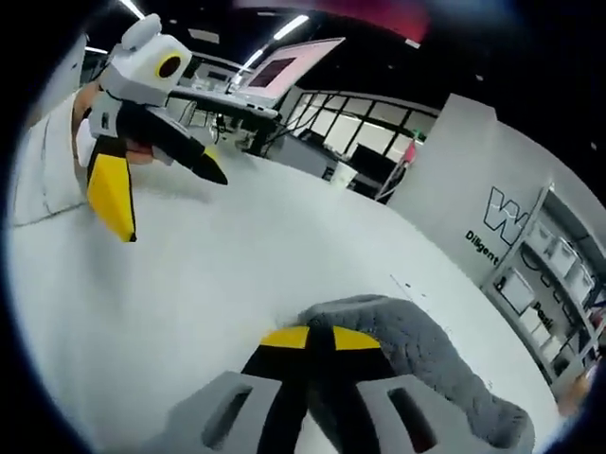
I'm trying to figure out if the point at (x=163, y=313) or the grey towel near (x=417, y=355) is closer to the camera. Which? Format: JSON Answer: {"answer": "point at (x=163, y=313)"}
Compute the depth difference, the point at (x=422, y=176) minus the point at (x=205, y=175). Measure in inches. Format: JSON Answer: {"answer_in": 83.0}
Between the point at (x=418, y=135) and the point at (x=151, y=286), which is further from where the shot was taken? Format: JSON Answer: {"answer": "point at (x=418, y=135)"}
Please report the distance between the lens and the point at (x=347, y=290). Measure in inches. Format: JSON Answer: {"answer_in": 8.3}
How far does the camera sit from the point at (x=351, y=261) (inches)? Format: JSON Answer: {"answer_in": 10.7}
